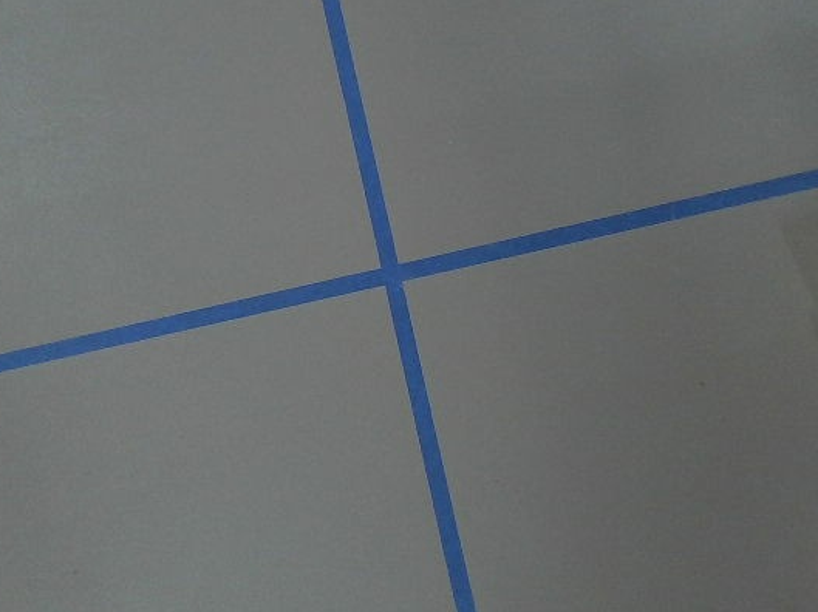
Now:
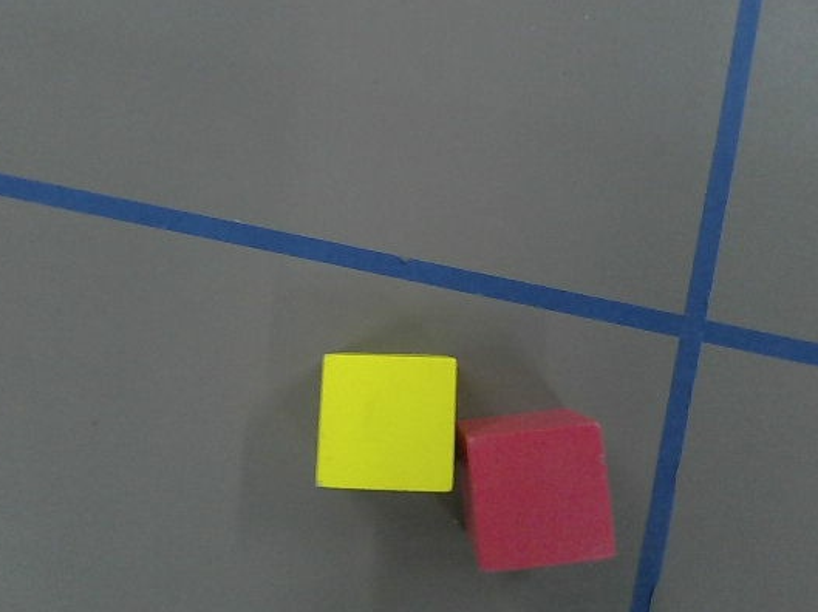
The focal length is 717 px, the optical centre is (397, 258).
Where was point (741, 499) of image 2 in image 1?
out of view
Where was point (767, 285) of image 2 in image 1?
out of view
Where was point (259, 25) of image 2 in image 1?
[659, 33]
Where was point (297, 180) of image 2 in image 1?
[750, 135]
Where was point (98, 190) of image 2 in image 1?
[602, 214]
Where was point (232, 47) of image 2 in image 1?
[648, 59]
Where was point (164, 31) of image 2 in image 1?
[590, 71]
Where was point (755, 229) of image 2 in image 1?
out of view
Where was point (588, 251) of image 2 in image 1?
out of view
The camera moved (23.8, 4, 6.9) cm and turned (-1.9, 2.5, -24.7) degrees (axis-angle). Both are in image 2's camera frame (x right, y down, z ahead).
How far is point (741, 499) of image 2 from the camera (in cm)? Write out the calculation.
Match in image 1: out of view, so can't triangulate
Depth ≈ 32.9 cm
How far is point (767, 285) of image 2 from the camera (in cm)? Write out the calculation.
Match in image 1: out of view, so can't triangulate
Depth ≈ 33.6 cm
